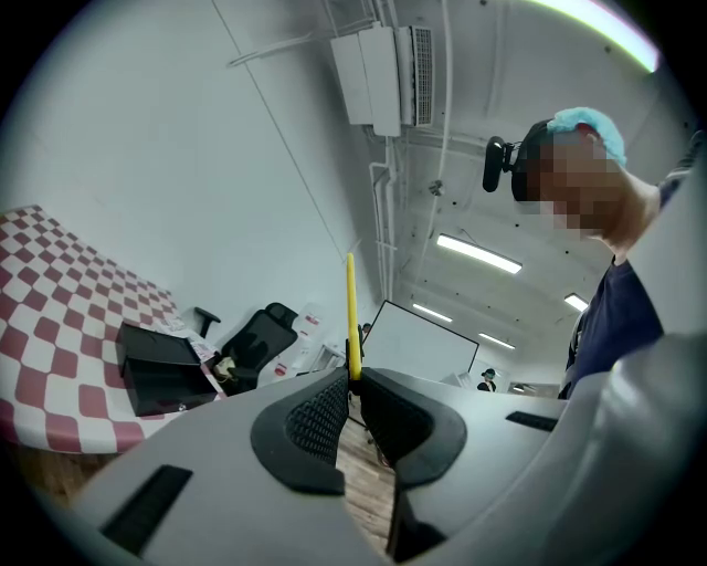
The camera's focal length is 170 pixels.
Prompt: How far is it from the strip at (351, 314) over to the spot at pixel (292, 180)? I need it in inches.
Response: 62.4 in

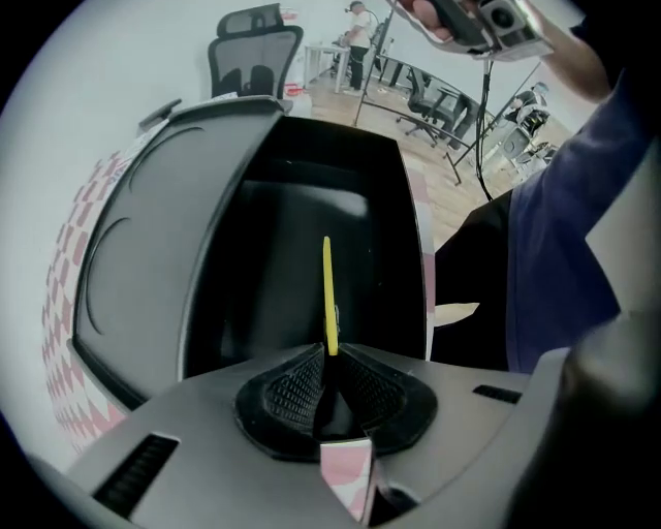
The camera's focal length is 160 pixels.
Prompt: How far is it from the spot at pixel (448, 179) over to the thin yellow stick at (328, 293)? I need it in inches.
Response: 76.1 in

